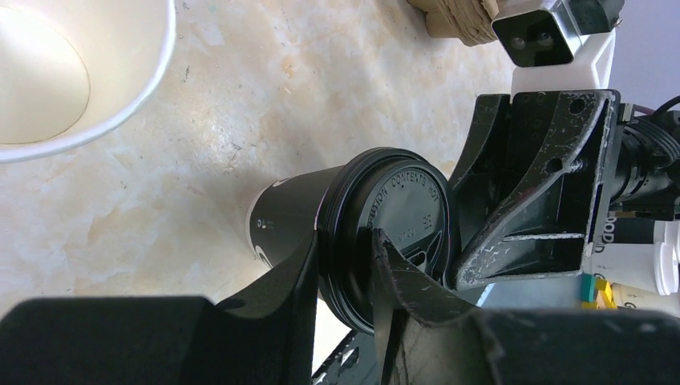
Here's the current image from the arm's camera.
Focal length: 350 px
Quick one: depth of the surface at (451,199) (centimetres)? I'd say 18.1 centimetres.
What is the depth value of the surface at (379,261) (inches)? The depth is 4.4 inches.
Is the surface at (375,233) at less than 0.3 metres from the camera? yes
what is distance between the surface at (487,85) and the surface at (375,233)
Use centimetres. I'd say 37.8 centimetres.
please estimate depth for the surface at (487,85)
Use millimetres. The surface at (487,85) sits about 440 millimetres away.
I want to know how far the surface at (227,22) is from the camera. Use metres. 0.223 metres, roughly.
